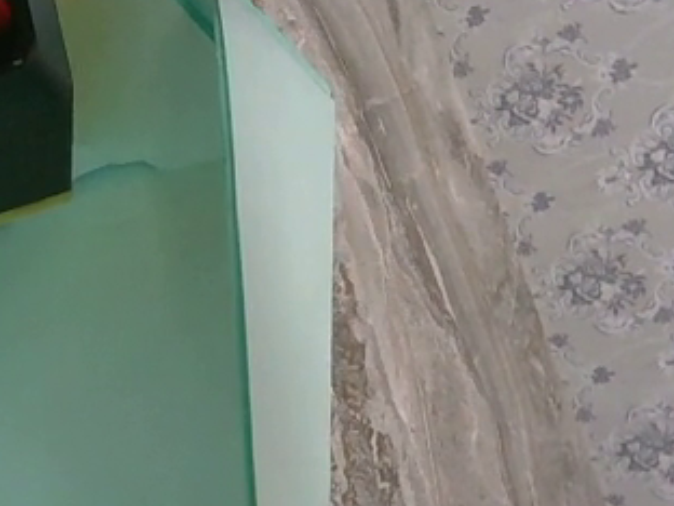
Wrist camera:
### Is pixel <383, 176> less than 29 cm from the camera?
Nope

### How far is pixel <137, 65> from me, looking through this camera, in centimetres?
About 12.9 cm

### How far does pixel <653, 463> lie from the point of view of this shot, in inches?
About 21.4 in

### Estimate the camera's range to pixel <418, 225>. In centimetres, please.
About 41.0 cm

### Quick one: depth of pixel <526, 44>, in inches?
About 19.5 in

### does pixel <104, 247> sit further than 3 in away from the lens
Yep

